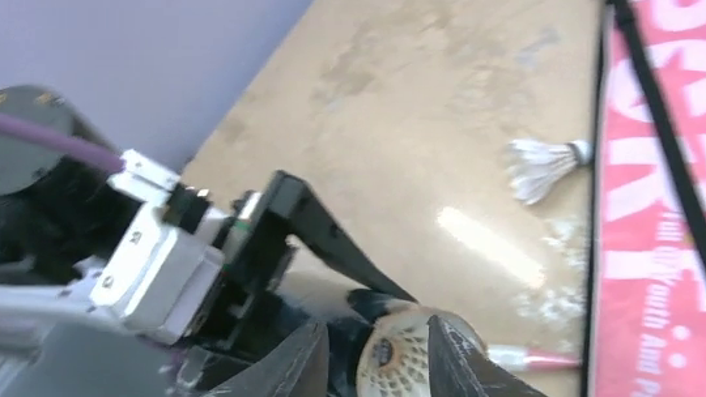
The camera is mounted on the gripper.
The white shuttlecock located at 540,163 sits 493 millimeters from the camera.
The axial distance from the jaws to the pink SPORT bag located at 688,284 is 187 millimeters.
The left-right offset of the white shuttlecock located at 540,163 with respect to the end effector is 155 millimeters to the right.
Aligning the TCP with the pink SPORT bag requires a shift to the right.
